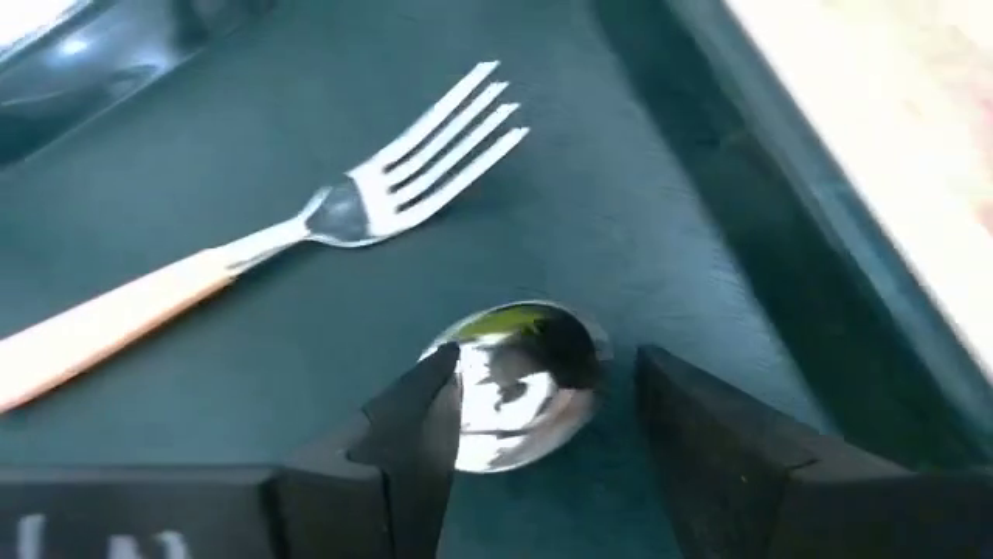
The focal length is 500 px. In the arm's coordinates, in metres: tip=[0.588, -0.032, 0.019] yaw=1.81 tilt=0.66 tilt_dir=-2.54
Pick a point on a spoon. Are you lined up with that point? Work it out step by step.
Spoon: pixel (511, 381)
Where the gripper would land if lowered straight down: (554, 368)
Error right in the picture: about -0.009 m
Error up in the picture: about -0.003 m
Picture right, in the arm's axes = (cos(yaw), sin(yaw)) = (cos(1.81), sin(1.81)) = (-0.237, 0.972)
Picture up, in the arm's axes = (-sin(yaw), cos(yaw)) = (-0.972, -0.237)
Move = error right * picture right + error up * picture up = -0.009 * (-0.237, 0.972) + (-0.003) * (-0.972, -0.237) = (0.005, -0.008) m
Goal = tip + move = (0.588, -0.032) + (0.005, -0.008) = (0.593, -0.040) m
Distance to move = sqrt(0.005^2 + (-0.008)^2) = 0.009 m
Lined up (within 0.02 m)? 0.009 < 0.02, so yes
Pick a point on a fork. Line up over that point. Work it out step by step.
Fork: pixel (267, 244)
Where the gripper would land if lowered straight down: (554, 368)
Error right in the picture: about -0.079 m
Error up in the picture: about 0.036 m
Picture right, in the arm's axes = (cos(yaw), sin(yaw)) = (cos(1.81), sin(1.81)) = (-0.237, 0.972)
Picture up, in the arm's axes = (-sin(yaw), cos(yaw)) = (-0.972, -0.237)
Move = error right * picture right + error up * picture up = -0.079 * (-0.237, 0.972) + 0.036 * (-0.972, -0.237) = (-0.016, -0.085) m
Goal = tip + move = (0.588, -0.032) + (-0.016, -0.085) = (0.572, -0.117) m
Distance to move = sqrt((-0.016)^2 + (-0.085)^2) = 0.086 m
Already lined up (within 0.02 m)? 0.086 >= 0.02, so no
